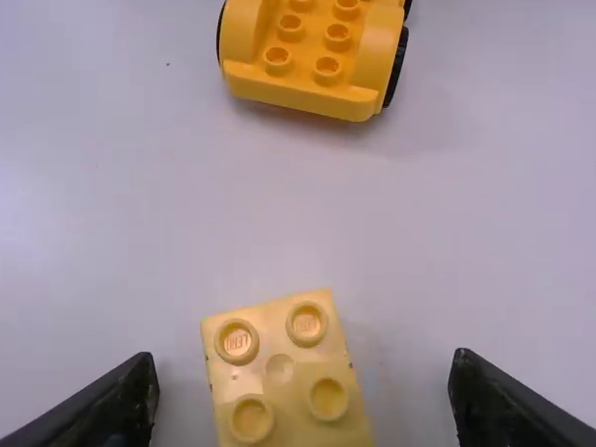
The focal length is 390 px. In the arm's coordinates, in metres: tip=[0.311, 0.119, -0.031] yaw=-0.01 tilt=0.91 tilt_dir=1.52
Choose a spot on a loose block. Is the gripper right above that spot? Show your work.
Loose block: pixel (289, 383)
Going straight down, the gripper lands at: (304, 372)
Gap right in the picture ≈ -0.004 m
Gap up in the picture ≈ -0.004 m
Picture right, in the arm's axes = (cos(yaw), sin(yaw)) = (cos(-0.01), sin(-0.01)) = (1.000, -0.010)
Picture up, in the arm's axes = (-sin(yaw), cos(yaw)) = (0.010, 1.000)
Move = gap right * picture right + gap up * picture up = -0.004 * (1.000, -0.010) + (-0.004) * (0.010, 1.000) = (-0.004, -0.004) m
Goal = tip + move = (0.311, 0.119) + (-0.004, -0.004) = (0.307, 0.115) m
Distance to move = sqrt((-0.004)^2 + (-0.004)^2) = 0.006 m
Lined up (within 0.02 m)? 0.006 < 0.02, so yes
